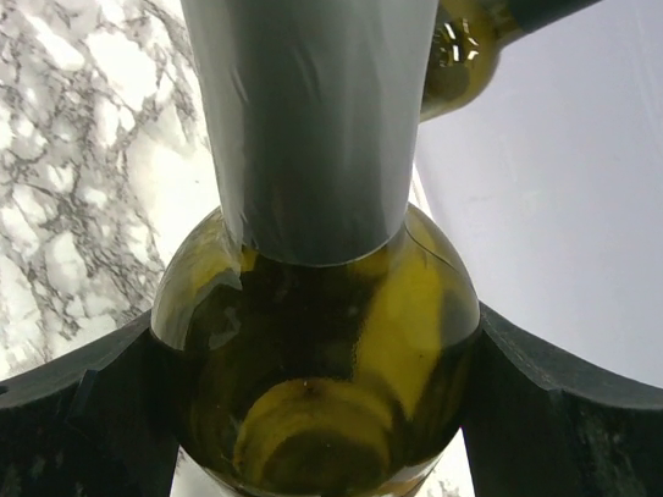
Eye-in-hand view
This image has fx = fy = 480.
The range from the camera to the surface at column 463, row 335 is 10.1 centimetres.
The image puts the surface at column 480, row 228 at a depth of 50.6 centimetres.
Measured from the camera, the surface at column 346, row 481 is 8.6 centimetres away.
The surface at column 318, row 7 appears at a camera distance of 6.0 centimetres.
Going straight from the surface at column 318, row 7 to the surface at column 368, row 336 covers 5.4 centimetres.
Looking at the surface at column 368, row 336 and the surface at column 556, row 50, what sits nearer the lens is the surface at column 368, row 336.
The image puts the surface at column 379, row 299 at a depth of 8.9 centimetres.
